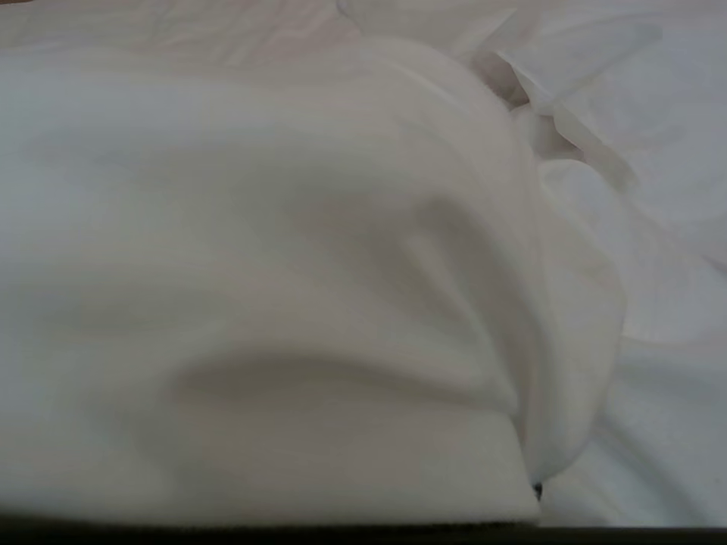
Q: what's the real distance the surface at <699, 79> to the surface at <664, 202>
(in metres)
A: 0.177 metres
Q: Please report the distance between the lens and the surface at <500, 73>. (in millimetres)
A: I'd estimate 607 millimetres.
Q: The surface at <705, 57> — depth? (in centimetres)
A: About 54.1 centimetres from the camera.
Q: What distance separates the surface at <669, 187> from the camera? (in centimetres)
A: 45.3 centimetres from the camera.
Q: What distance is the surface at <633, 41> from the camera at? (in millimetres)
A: The surface at <633, 41> sits about 566 millimetres away.
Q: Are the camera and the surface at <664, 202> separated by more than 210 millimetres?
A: yep
